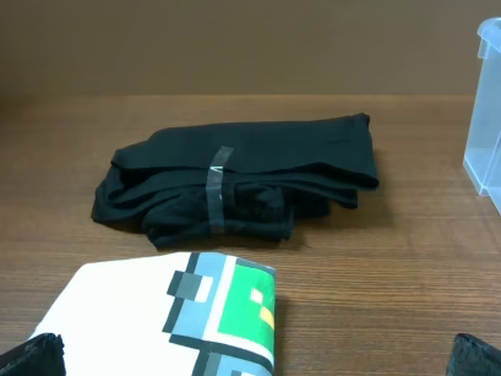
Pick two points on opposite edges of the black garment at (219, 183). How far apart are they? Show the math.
True size ≈ 25.5 cm
Edge pixels: (95, 192), (376, 173)
Size in pixels = √((376 − 95)² + (192 − 173)²) = 282 px
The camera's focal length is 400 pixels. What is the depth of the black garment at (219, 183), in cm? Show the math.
Distance from the camera = focal length × true size ÷ size in pixels = 400 × 25.5 ÷ 282 = 36.2 cm
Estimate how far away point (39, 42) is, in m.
0.570
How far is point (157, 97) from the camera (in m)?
0.598
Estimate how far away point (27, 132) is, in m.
0.528
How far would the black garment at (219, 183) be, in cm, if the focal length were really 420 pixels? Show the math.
Distance from the camera = focal length × true size ÷ size in pixels = 420 × 25.5 ÷ 282 = 38.0 cm
